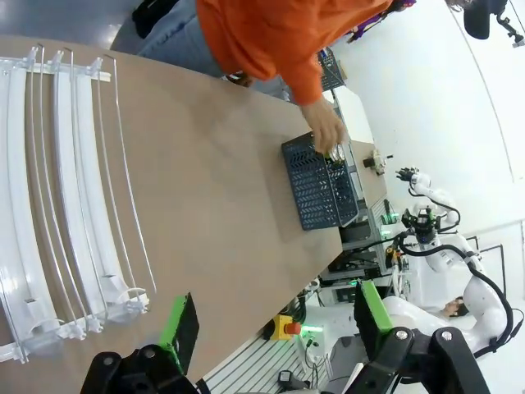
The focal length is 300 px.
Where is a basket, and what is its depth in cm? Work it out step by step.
Location: (321, 180)
Opposite edges: (308, 133), (333, 226)
Apparent span = sqrt((333 - 308)^2 + (226 - 133)^2) = 96 px
Physical span: about 27.4 cm
Distance from the camera = focal length * physical span / apparent span = 300 * 27.4 / 96 = 85.6 cm
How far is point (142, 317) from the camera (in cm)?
39.7
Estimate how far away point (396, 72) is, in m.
3.598
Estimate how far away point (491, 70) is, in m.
2.821
